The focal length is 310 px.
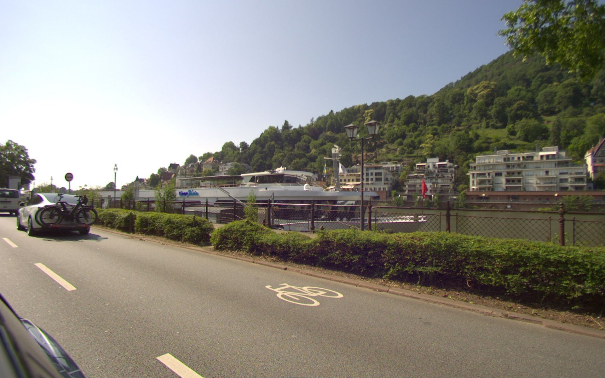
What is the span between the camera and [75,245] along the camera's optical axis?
9.59 metres

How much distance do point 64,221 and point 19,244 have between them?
50.7 inches

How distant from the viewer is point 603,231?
6836 millimetres

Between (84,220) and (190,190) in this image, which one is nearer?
(84,220)

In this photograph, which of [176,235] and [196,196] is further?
[196,196]

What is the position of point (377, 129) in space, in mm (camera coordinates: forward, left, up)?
(9855, -2486, 1781)

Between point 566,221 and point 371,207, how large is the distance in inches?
195

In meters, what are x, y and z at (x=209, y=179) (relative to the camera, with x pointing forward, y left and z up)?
(37.45, 10.57, 1.01)

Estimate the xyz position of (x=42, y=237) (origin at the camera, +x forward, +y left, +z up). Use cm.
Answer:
(1151, 933, -177)

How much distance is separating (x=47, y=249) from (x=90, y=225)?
313 centimetres

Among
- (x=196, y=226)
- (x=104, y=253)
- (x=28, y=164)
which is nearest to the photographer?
(x=104, y=253)

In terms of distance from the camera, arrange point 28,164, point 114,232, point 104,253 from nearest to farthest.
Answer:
1. point 104,253
2. point 114,232
3. point 28,164

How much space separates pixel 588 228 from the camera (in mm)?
7043

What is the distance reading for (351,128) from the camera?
1075cm

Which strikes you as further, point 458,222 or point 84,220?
point 84,220

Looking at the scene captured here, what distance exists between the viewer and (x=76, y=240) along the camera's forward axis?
11.1 metres

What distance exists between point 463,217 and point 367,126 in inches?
151

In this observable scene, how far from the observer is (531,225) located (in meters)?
7.74

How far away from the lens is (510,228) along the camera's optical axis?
7.89 meters

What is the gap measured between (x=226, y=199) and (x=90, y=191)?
14.2 m

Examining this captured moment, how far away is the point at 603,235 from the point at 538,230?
1.15 m

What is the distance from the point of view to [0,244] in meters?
9.48

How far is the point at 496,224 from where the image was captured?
8.14 metres
